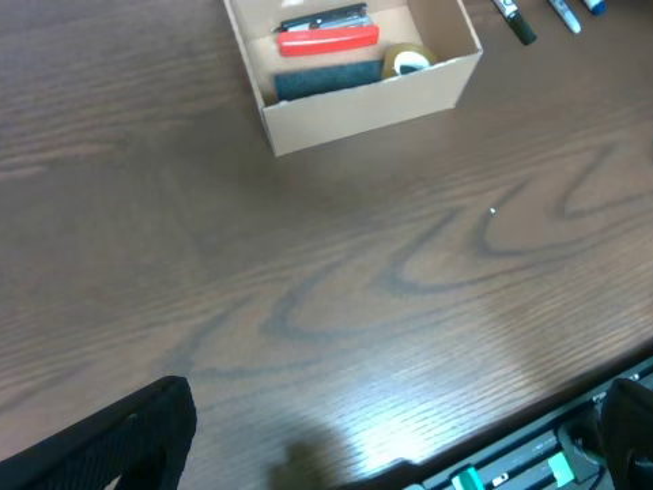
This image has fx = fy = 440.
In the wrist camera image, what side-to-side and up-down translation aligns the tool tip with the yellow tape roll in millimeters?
16 millimetres to the right, 47 millimetres up

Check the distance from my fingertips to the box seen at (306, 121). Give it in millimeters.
~323 millimetres

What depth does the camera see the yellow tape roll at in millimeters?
~426 millimetres

